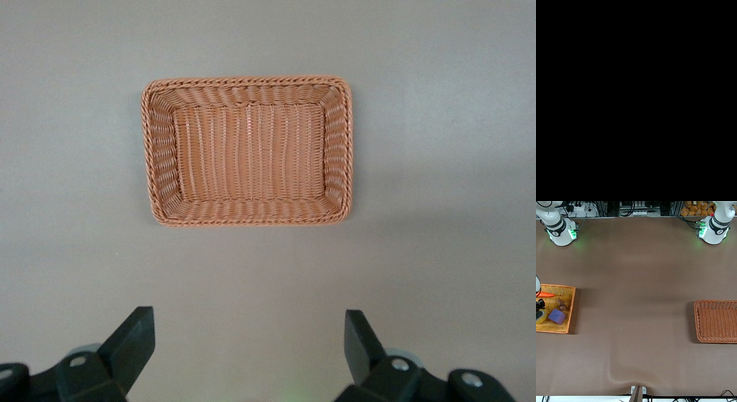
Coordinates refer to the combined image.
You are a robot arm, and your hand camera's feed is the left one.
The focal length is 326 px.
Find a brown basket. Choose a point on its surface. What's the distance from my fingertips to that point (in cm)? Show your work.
Where the fingertips would meet: at (250, 327), depth: about 16.4 cm
Brown basket: at (159, 151), depth: about 56.4 cm
Forward = object depth - fingertip depth = 56.4 - 16.4 = 40.0 cm
Right of the fingertips: about -18.3 cm
Down from the fingertips: about -15.5 cm
Straight-line distance = sqrt(forward^2 + right^2 + down^2) = sqrt(40.0^2 + (-18.3)^2 + (-15.5)^2) = 46.6 cm
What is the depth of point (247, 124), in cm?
59.0
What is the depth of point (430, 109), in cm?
58.9
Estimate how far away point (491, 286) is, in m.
0.643
